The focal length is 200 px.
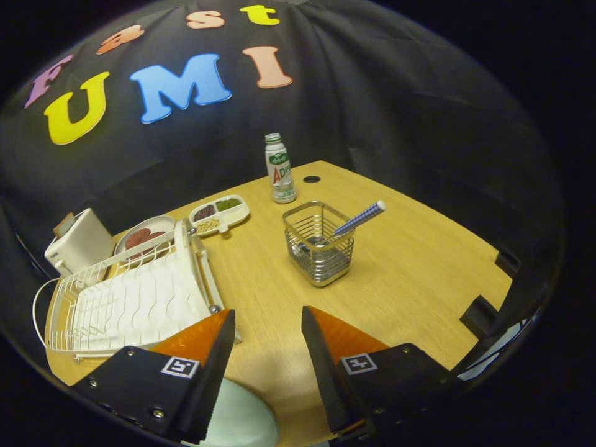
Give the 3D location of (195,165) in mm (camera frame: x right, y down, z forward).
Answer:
(-368, -252, 654)

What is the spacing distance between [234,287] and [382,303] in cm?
22.2

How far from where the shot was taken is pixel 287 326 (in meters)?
0.23

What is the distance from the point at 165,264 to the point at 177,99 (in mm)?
655

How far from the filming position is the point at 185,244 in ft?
0.69

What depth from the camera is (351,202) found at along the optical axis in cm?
49.9

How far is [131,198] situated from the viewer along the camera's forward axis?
0.55m

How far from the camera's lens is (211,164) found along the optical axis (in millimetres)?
688

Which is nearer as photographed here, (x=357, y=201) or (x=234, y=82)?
(x=357, y=201)

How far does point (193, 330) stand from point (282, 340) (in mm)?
157

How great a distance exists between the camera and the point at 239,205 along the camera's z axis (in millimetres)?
502

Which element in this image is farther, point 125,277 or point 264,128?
point 264,128

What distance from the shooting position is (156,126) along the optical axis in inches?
19.94

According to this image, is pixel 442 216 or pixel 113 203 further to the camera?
pixel 113 203

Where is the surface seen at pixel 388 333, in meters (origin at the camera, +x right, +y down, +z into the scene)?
(0.120, 0.153, 0.202)

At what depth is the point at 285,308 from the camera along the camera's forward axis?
25.6 cm

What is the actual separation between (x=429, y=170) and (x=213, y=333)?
88.1cm
